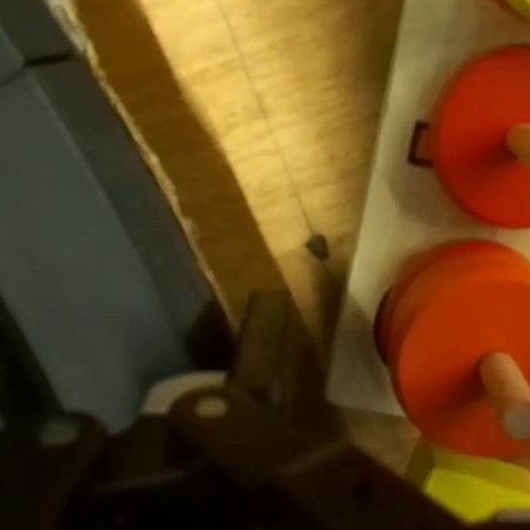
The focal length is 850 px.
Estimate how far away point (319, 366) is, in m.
0.200
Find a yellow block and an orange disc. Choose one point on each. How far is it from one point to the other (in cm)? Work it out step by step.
Yellow block: pixel (478, 487), depth ≈ 17.6 cm
Orange disc: pixel (520, 86), depth ≈ 16.6 cm
Offset across the image ≈ 8.2 cm
Depth offset = 17.6 − 16.6 = 1.0 cm
Distance = √(offset across the image² + depth offset²) = √(8.2² + 1.0²) = 8.3 cm
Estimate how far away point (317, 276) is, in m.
0.196
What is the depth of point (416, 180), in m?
0.179
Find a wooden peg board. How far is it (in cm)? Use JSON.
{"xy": [457, 24], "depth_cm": 17.3}
